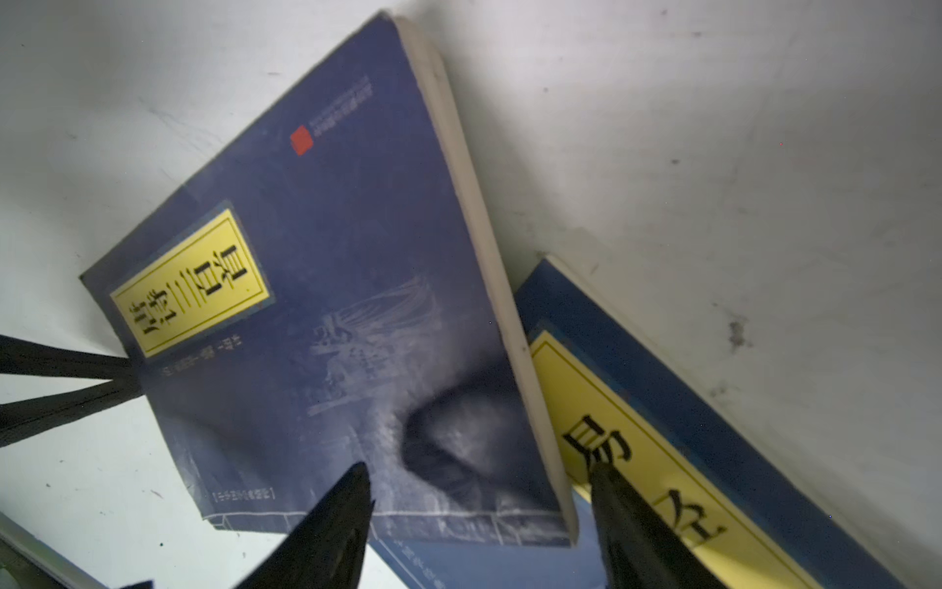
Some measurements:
[request] If the photo were rotated a quarter turn counterclockwise, would the yellow label at (201, 283) end up nearer the bottom or top?
[reply] bottom
[request] Gust hitting the yellow label at (201, 283) on its outward-facing side: would it move left or right in the photo?
[reply] right
